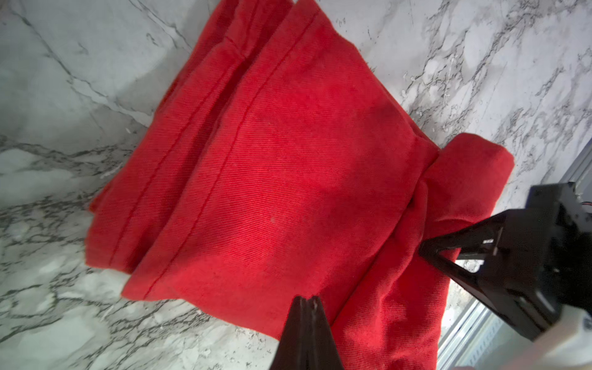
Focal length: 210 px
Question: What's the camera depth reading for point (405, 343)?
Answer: roughly 16.1 cm

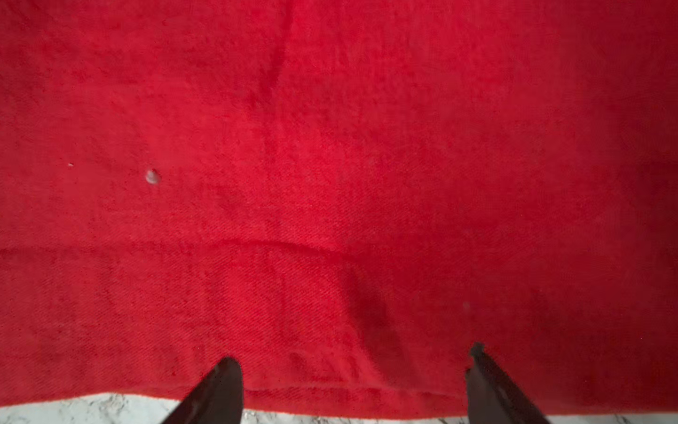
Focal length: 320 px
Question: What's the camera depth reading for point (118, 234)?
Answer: roughly 14.7 cm

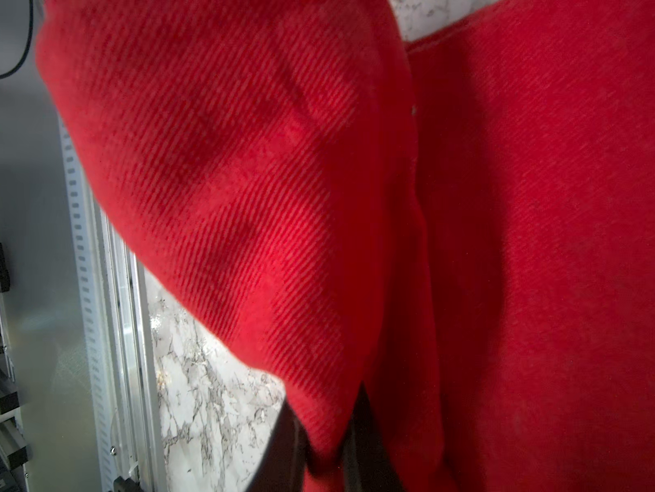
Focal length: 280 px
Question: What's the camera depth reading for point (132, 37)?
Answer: roughly 5.1 cm

